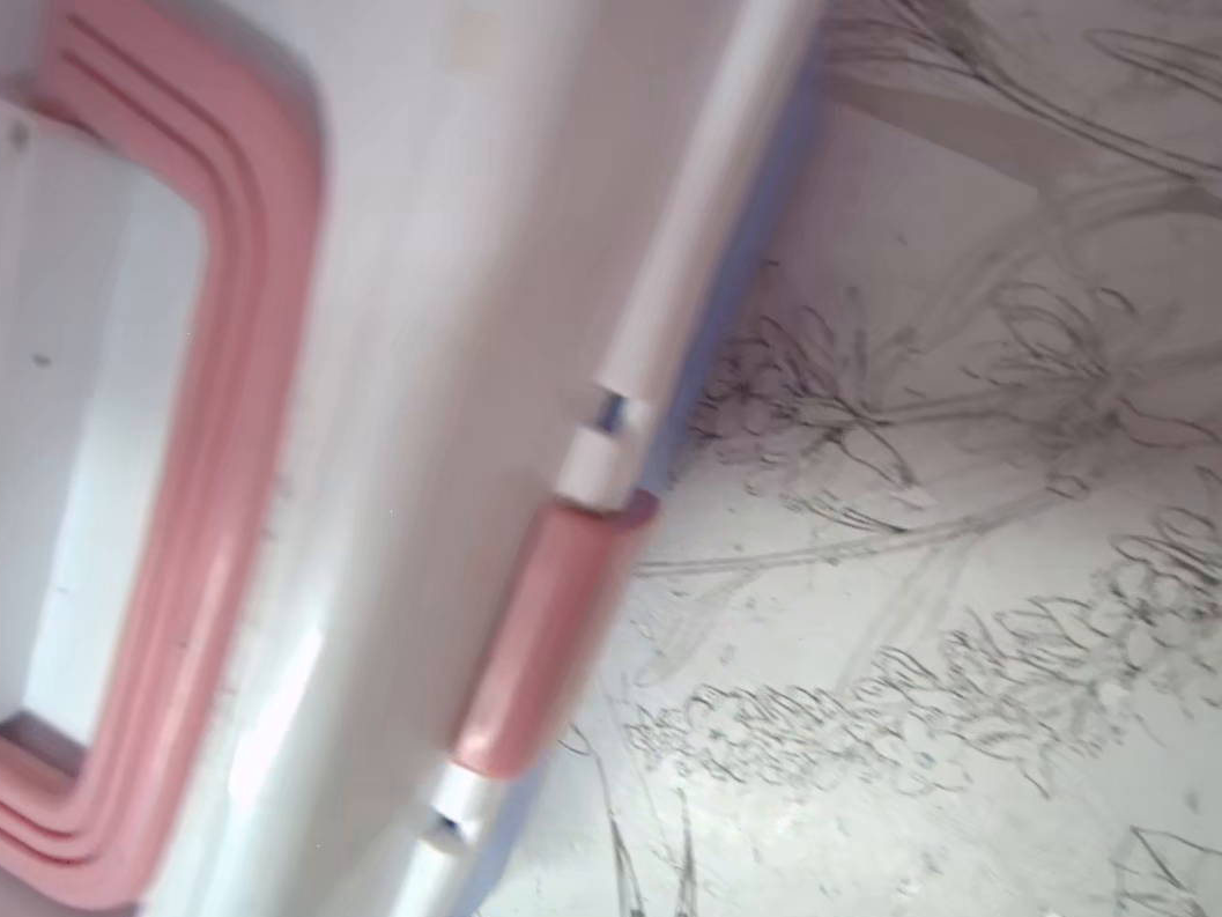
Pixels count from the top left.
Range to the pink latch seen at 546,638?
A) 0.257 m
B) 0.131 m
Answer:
B)
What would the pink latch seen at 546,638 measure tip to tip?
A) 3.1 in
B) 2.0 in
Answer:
B)
